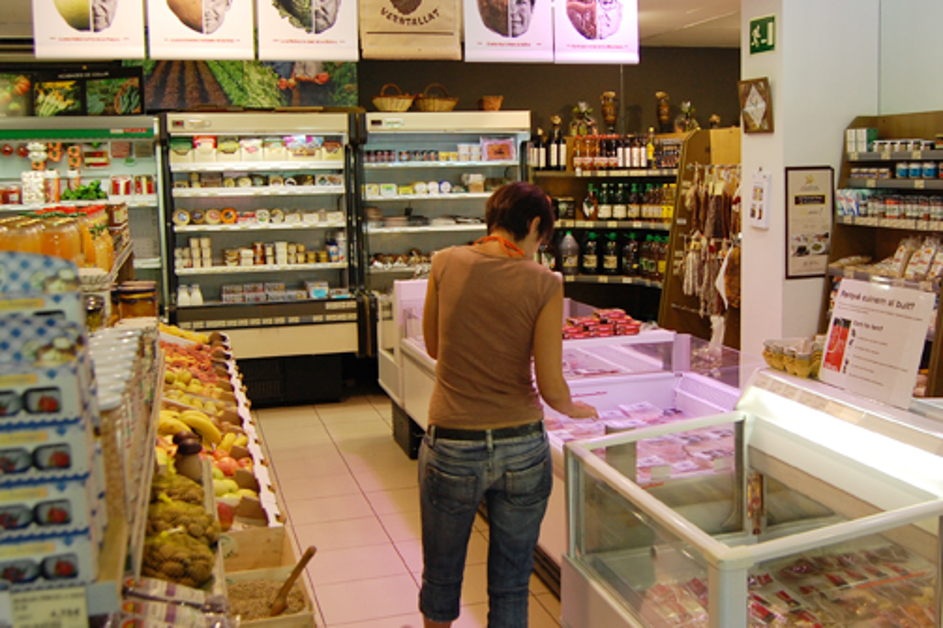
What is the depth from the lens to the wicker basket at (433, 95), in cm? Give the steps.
Edges: (415, 98), (458, 98)
True size across the view ≈ 35.5 cm
Apparent size = 458 - 415 = 43 px
Focal length ≈ 1020 px
Distance = focal length × true size / apparent size = 1020 × 35.5 / 43 = 842.1 cm
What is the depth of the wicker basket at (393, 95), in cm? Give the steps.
Edges: (372, 98), (414, 98)
True size across the view ≈ 34.3 cm
Apparent size = 414 - 372 = 42 px
Distance = focal length × true size / apparent size = 1020 × 34.3 / 42 = 833.0 cm
